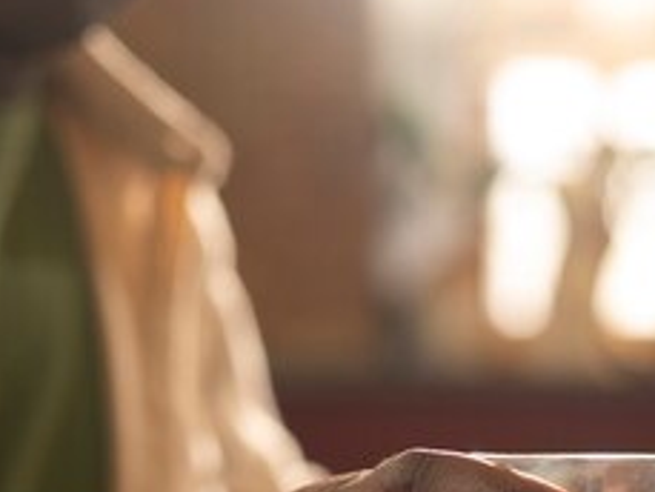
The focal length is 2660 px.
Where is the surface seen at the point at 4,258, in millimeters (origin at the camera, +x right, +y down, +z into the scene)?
(-242, 10, 2013)

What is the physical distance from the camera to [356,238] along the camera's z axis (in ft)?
17.2

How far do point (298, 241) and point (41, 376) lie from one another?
10.5 ft

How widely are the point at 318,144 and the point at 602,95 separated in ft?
2.70

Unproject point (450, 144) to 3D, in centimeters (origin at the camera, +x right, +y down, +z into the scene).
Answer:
(26, -22, 572)

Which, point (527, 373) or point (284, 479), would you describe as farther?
point (527, 373)

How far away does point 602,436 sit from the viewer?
5098mm

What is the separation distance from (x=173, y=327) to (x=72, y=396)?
0.11 metres

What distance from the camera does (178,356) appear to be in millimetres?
2098

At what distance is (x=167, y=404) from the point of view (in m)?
2.06

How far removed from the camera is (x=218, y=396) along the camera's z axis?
87.9 inches

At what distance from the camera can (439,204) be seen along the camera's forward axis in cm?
551

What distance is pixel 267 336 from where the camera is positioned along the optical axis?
17.1 ft

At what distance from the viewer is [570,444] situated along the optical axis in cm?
506

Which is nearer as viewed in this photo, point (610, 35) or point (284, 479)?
point (284, 479)

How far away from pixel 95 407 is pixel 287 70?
3236 millimetres

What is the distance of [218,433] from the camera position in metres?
2.21

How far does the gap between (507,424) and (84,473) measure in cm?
314

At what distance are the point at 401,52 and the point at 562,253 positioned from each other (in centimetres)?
69

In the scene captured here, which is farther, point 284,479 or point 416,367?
point 416,367

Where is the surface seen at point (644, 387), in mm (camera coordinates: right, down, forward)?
(613, 273, 5118)
